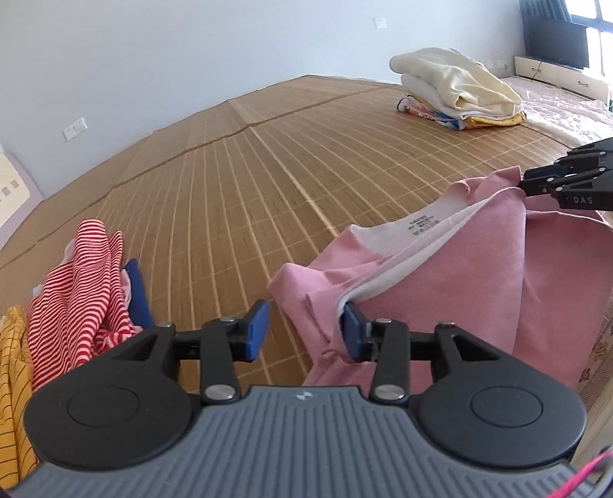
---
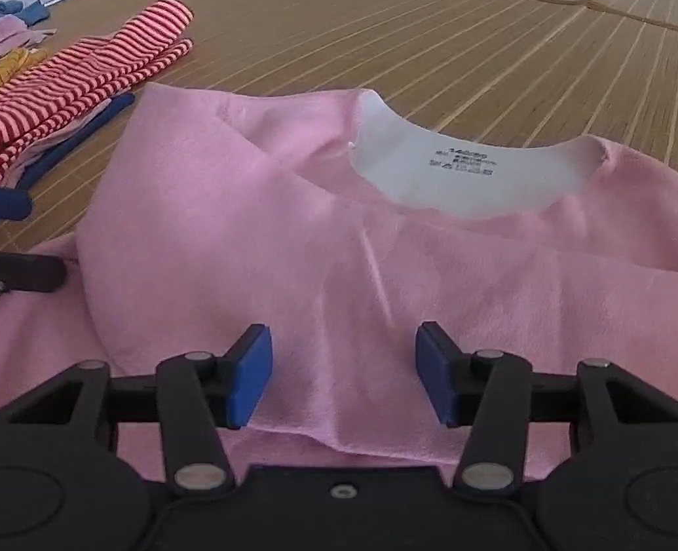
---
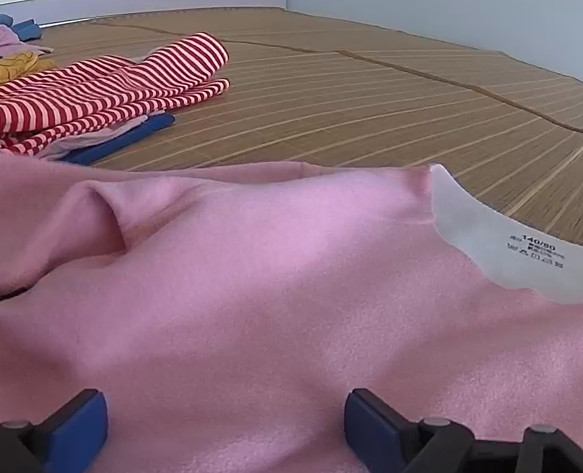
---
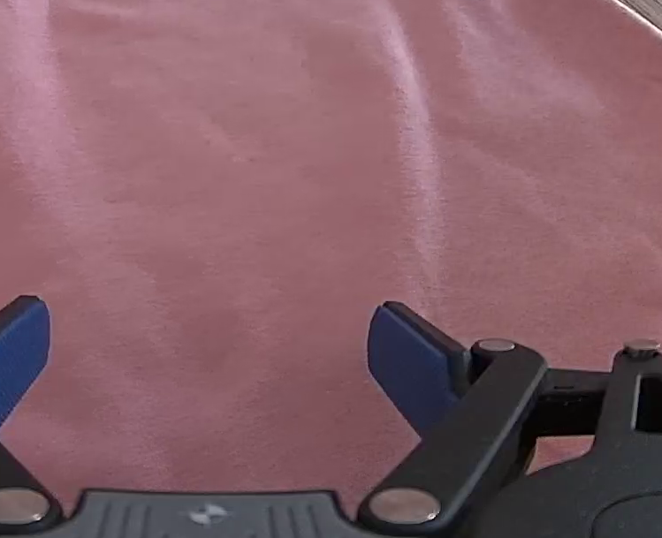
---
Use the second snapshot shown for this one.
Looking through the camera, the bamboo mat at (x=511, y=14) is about 48.0 cm away.
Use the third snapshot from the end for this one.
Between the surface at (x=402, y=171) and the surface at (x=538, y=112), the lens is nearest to the surface at (x=402, y=171).
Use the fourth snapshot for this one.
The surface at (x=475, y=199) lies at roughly 20.7 cm from the camera.
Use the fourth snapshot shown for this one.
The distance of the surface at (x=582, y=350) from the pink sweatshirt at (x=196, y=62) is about 16.1 cm.
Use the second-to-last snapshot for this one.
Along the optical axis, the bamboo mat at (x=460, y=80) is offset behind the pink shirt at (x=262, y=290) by 55.0 cm.
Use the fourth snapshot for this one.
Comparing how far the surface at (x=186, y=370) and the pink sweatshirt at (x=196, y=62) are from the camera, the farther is the pink sweatshirt at (x=196, y=62).
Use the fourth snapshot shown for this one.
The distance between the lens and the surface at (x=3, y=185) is 19.0 cm.
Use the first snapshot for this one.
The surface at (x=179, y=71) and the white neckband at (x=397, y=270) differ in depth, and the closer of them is the white neckband at (x=397, y=270).
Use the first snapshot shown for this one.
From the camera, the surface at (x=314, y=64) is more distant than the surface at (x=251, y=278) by 125.6 cm.
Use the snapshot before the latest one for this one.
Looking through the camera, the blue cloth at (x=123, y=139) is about 36.0 cm away.
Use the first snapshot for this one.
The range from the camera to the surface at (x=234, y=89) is 148.6 cm.
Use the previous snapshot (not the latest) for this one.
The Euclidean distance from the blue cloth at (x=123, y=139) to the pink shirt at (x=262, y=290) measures 21.4 cm.
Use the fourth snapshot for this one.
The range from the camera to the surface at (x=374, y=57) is 23.0 cm.
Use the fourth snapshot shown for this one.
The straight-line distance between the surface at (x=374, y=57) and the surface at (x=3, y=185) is 13.7 cm.
